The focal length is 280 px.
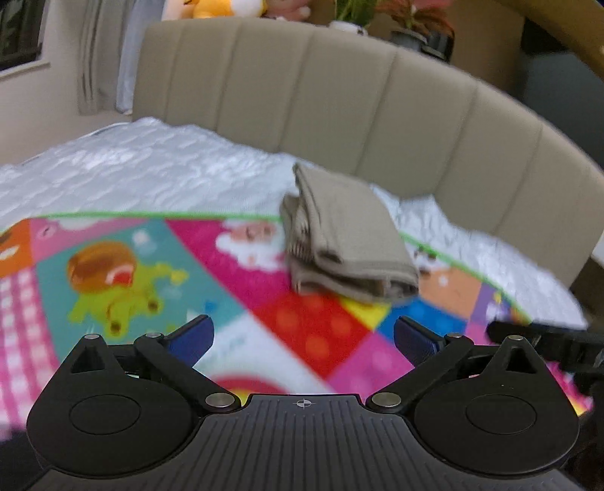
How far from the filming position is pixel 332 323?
0.921ft

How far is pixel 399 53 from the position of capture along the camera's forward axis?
451 millimetres

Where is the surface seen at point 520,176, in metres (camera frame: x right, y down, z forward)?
(0.474, -0.161, 0.467)

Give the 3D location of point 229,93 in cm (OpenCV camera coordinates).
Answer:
(-17.3, -37.1, 57.9)

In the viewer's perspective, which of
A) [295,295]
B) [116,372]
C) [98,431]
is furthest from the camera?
[295,295]

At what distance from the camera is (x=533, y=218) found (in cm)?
49.3

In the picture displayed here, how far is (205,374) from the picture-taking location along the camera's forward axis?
0.664 feet

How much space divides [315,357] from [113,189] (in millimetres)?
387

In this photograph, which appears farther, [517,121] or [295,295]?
[517,121]

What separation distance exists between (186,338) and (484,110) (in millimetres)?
625

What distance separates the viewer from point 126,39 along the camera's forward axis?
0.854m

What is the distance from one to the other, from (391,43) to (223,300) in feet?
2.366

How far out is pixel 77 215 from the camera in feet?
0.964

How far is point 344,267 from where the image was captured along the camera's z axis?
281mm

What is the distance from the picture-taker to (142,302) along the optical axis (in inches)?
9.27

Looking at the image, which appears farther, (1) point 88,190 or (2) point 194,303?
(1) point 88,190

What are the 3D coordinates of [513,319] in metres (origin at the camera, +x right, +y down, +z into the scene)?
(0.307, 0.100, 0.321)

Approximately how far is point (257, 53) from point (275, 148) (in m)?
0.234

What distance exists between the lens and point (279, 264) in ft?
1.070

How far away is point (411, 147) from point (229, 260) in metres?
0.437

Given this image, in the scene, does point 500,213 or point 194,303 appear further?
point 500,213

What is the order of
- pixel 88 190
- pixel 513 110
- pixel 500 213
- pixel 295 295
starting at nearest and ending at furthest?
1. pixel 295 295
2. pixel 88 190
3. pixel 513 110
4. pixel 500 213

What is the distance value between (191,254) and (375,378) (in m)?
0.235
